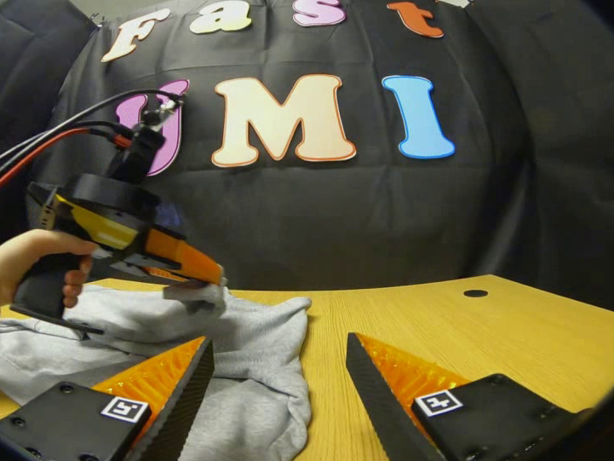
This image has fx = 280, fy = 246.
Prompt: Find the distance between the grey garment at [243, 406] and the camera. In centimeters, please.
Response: 18.1

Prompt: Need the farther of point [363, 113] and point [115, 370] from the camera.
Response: point [363, 113]

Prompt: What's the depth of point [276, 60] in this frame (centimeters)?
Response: 65.4

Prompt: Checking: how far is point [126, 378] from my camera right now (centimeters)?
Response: 8.4

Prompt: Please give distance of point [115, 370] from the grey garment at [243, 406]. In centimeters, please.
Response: 15.0

